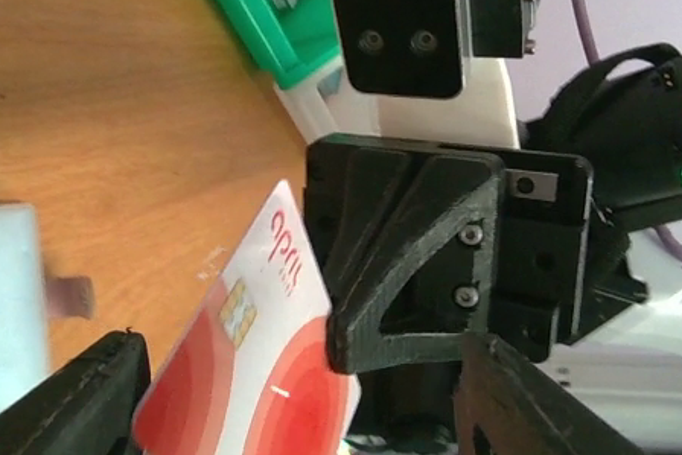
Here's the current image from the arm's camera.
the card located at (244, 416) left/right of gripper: Left
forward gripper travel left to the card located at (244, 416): 0.008m
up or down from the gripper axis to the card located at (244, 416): Down
